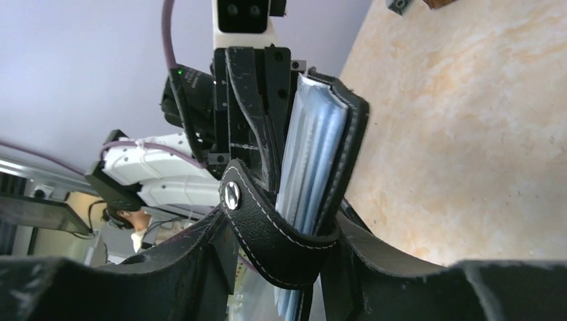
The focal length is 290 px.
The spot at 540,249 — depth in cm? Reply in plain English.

It's roughly 20.7 cm from the lens.

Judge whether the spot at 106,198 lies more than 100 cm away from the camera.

no

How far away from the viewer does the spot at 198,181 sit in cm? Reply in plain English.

Roughly 47.2 cm from the viewpoint.

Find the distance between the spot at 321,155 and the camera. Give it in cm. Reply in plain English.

8.9 cm, roughly.

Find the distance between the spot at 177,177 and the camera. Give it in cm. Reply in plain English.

Depth: 47.4 cm.

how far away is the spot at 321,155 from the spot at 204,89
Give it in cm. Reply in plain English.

I get 24.1 cm.

